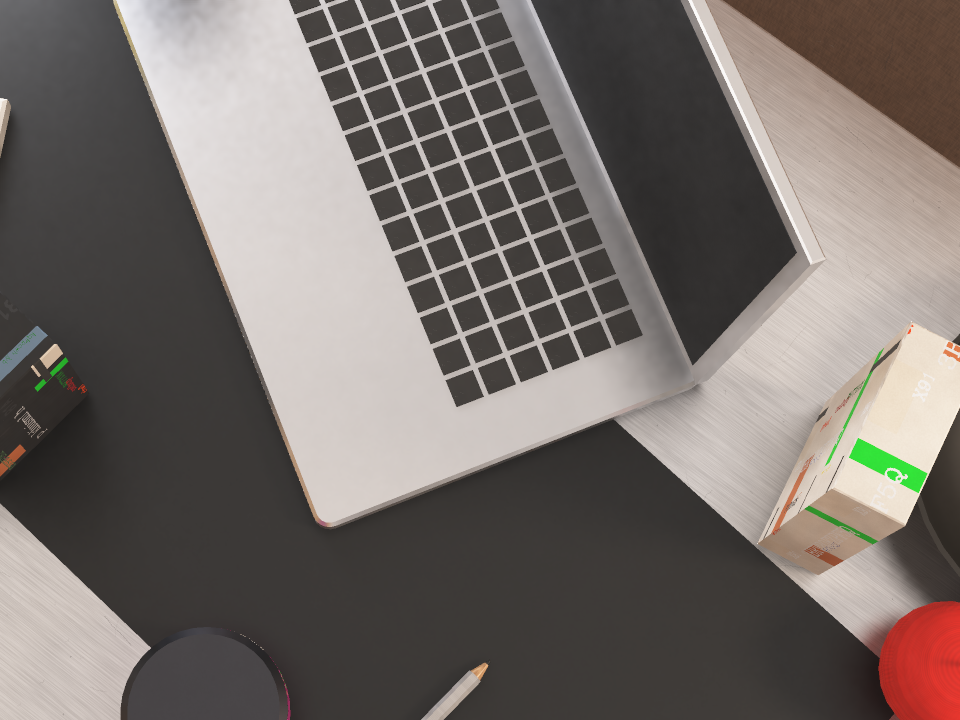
[request] Estimate depth: the box at <868, 453>. Use centimetres.
[reply] Roughly 85.9 cm.
[request] Along the viewing direction, how far away is the laptop at <469, 218>, in centimetres?
[reply] Roughly 104.5 cm.
[request] Give me the direct distance from the laptop at <469, 218> to the spot at <539, 22>. Use centimetres.
[reply] Roughly 12.4 cm.
[request] Estimate depth: the spot at <516, 230>. Use centimetres.
[reply] Roughly 104.5 cm.
[request] What's the 3D distance the box at <868, 453> to the spot at <300, 375>, in centimetres?
[reply] Roughly 32.1 cm.
[request] Depth to the spot at <300, 375>, please. Use centimetres.
[reply] Roughly 102.0 cm.
[request] Please report the distance between the lens and the spot at <294, 362>. Use centimetres.
[reply] Roughly 102.1 cm.
